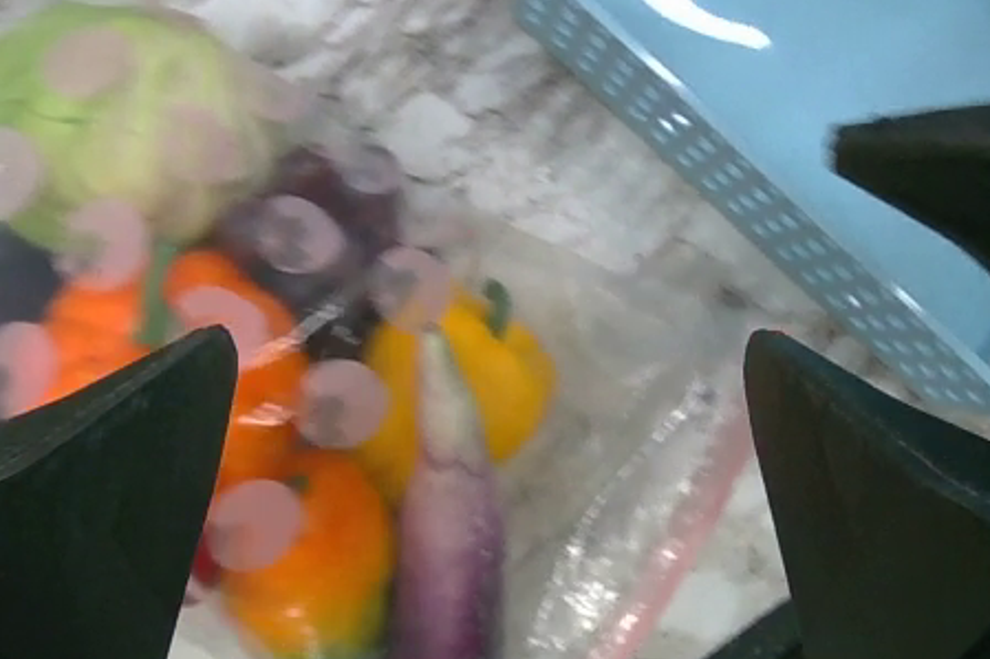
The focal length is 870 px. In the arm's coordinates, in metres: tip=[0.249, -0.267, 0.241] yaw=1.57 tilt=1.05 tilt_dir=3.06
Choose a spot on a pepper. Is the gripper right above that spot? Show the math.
Pepper: at (508, 371)
Spot straight below the gripper: (448, 366)
Error right in the image: about 0.023 m
Error up in the image: about -0.001 m
Image right, in the arm's axes = (cos(yaw), sin(yaw)) = (cos(1.57), sin(1.57)) = (0.001, 1.000)
Image up, in the arm's axes = (-sin(yaw), cos(yaw)) = (-1.000, 0.001)
Move = error right * image right + error up * image up = 0.023 * (0.001, 1.000) + (-0.001) * (-1.000, 0.001) = (0.001, 0.023) m
Goal = tip + move = (0.249, -0.267) + (0.001, 0.023) = (0.250, -0.244) m
Length of the move = sqrt(0.001^2 + 0.023^2) = 0.023 m
Lined up (within 0.02 m)? 0.023 >= 0.02, so no
